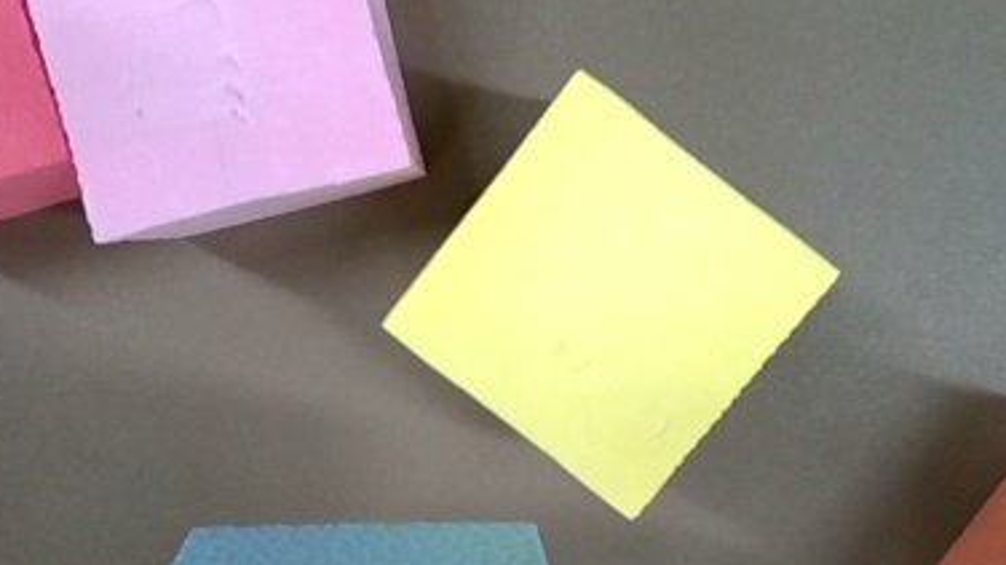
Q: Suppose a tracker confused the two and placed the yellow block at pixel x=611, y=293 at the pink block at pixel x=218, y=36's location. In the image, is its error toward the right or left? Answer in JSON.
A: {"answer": "left"}
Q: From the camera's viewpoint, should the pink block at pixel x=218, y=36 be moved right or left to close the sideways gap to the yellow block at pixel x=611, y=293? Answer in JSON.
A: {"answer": "right"}
